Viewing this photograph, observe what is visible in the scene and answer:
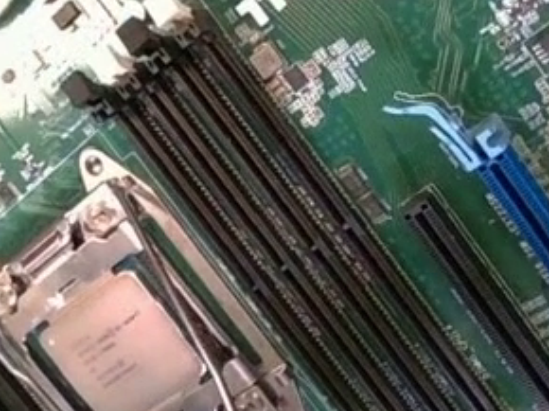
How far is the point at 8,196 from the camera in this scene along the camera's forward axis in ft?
0.725

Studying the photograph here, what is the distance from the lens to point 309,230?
0.644 ft

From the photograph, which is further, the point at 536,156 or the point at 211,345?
the point at 211,345

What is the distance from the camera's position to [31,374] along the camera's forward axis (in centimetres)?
23.6

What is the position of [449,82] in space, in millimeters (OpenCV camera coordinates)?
(42, -29, 184)

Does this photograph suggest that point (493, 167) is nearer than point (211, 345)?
Yes

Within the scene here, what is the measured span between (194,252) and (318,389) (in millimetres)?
52

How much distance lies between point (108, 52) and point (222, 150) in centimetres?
3.9

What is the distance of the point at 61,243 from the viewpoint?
215 mm

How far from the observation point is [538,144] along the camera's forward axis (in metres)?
0.184

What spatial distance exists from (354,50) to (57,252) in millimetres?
103

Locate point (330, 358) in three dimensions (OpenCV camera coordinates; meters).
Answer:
(0.016, 0.043, 0.210)

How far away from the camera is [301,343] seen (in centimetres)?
20.5

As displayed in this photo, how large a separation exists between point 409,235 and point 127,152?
8.1cm

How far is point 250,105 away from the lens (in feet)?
0.629

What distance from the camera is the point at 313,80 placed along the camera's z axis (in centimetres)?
19.2

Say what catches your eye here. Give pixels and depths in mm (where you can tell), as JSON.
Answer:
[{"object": "cpu", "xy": [118, 353], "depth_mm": 217}, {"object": "thin wire lever", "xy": [230, 406]}, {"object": "motherboard socket", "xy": [27, 269], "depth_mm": 219}]
